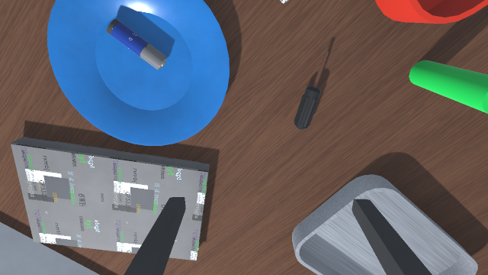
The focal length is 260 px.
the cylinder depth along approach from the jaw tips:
3.7 inches
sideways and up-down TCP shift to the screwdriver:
right: 1.8 inches / up: 0.7 inches
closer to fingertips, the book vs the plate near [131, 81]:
the plate
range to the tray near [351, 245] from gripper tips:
10.6 inches
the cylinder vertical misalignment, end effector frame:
up: 1.7 inches
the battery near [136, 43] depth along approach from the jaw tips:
4.9 inches
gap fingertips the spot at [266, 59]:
6.1 inches
